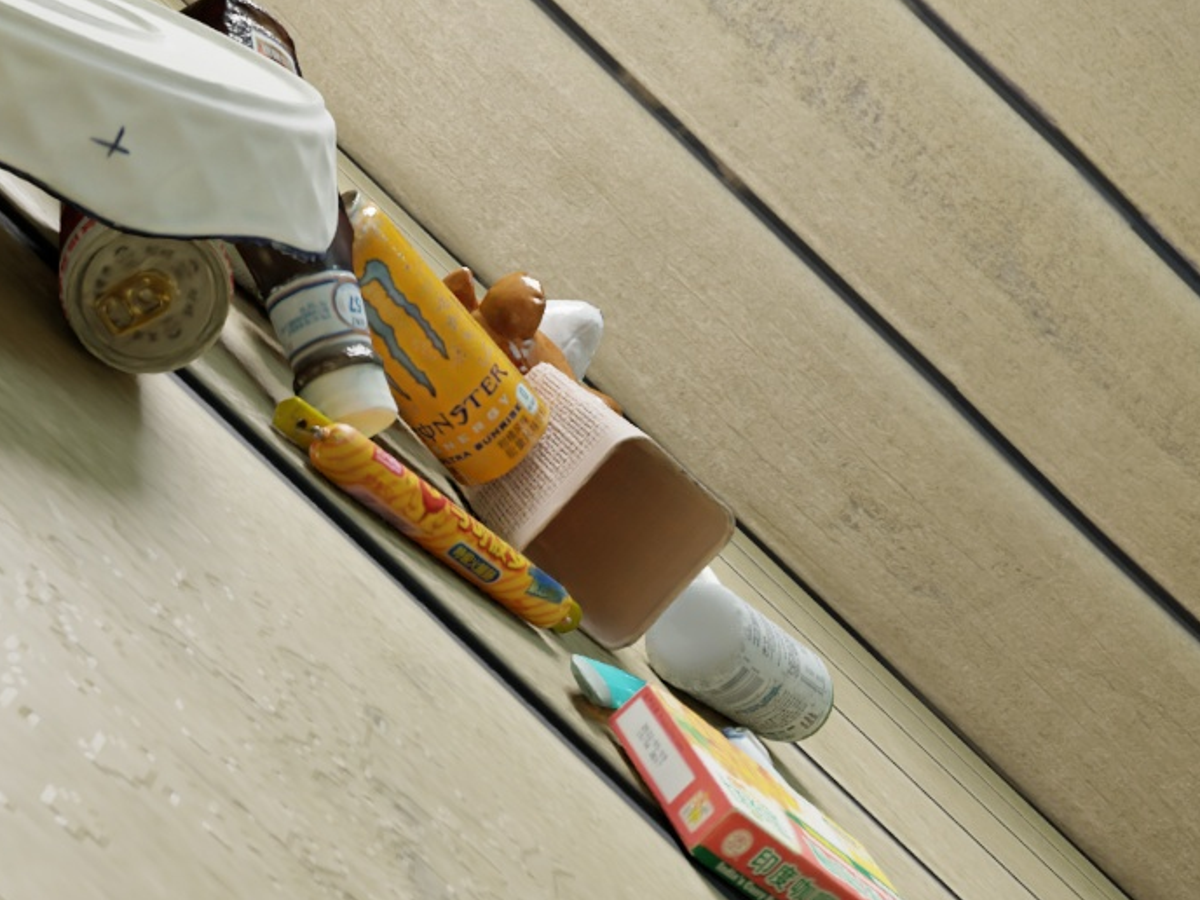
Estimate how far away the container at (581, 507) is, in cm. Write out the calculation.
Edge pixels: (525, 375), (719, 554)
Real size across the line of sight ≈ 13.1 cm
Apparent size = √((719 - 525)² + (554 - 375)²) = 264 px
Focal length ≈ 1600 px
Depth = focal length × real size / apparent size = 1600 × 13.1 / 264 = 79.4 cm
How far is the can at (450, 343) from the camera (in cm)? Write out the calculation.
Edge pixels: (341, 199), (542, 437)
Real size across the line of sight ≈ 14.7 cm
Apparent size = √((542 - 341)² + (437 - 199)²) = 312 px
Depth = focal length × real size / apparent size = 1600 × 14.7 / 312 = 75.4 cm
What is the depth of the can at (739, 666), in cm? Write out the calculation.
Edge pixels: (666, 608), (820, 729)
Real size across the line of sight ≈ 10.7 cm
Apparent size = √((820 - 666)² + (729 - 608)²) = 196 px
Depth = focal length × real size / apparent size = 1600 × 10.7 / 196 = 87.3 cm
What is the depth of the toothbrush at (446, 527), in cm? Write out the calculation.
Edge pixels: (275, 405), (578, 626)
Real size across the line of sight ≈ 15.4 cm
Apparent size = √((578 - 275)² + (626 - 405)²) = 375 px
Depth = focal length × real size / apparent size = 1600 × 15.4 / 375 = 65.7 cm
